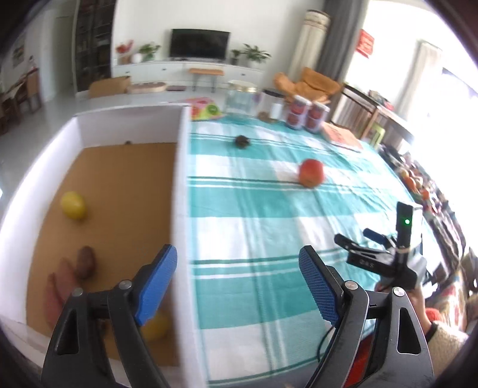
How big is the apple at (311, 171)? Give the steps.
True size ≈ 6.5 cm
Opposite edges: (311, 158), (311, 188)
Apparent size = 188 - 158 = 30 px
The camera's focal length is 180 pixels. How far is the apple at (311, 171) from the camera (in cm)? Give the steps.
Distance from the camera = focal length × true size / apparent size = 180 × 6.5 / 30 = 39.0 cm
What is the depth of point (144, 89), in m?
1.92
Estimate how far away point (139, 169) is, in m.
0.33
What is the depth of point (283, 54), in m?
2.19
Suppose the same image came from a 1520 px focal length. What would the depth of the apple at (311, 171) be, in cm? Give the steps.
Distance from the camera = focal length × true size / apparent size = 1520 × 6.5 / 30 = 329.3 cm
